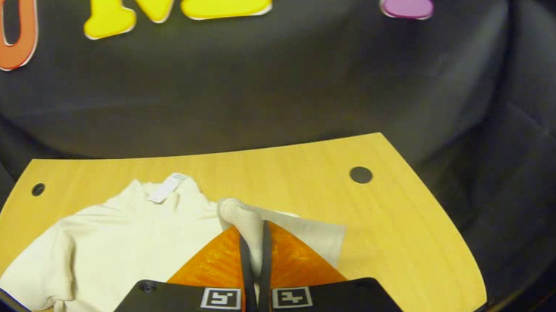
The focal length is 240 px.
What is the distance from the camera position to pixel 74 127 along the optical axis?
434 millimetres

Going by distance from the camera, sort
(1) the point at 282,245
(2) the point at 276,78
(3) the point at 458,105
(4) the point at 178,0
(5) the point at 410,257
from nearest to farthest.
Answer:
(1) the point at 282,245 < (4) the point at 178,0 < (5) the point at 410,257 < (2) the point at 276,78 < (3) the point at 458,105

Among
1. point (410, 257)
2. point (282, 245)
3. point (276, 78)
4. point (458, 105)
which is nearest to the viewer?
point (282, 245)

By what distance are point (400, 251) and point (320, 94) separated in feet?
1.31

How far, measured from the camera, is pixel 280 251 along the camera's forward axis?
0.370 ft

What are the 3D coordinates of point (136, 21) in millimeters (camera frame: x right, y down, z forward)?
(-249, -262, 296)

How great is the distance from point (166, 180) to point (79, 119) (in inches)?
11.46

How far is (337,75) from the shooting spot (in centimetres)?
45.6

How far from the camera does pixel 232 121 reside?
506 mm

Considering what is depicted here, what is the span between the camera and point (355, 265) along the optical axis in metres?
0.34

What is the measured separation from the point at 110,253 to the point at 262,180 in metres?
0.36

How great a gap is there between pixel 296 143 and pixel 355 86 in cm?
21.5

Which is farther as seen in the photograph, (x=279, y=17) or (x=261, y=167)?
(x=261, y=167)

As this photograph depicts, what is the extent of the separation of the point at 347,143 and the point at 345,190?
169mm

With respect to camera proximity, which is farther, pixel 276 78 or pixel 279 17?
pixel 276 78

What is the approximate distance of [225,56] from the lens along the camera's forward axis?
1.261 ft

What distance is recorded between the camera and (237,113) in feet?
1.61

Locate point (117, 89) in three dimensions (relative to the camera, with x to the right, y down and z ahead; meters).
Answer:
(-0.334, -0.146, 0.390)

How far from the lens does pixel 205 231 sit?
1.265 feet

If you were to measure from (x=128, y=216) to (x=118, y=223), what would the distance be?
0.093 ft

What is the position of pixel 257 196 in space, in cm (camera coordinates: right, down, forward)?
(-3.9, 9.4, 47.0)

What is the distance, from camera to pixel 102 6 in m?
0.25

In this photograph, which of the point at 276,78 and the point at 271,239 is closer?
the point at 271,239
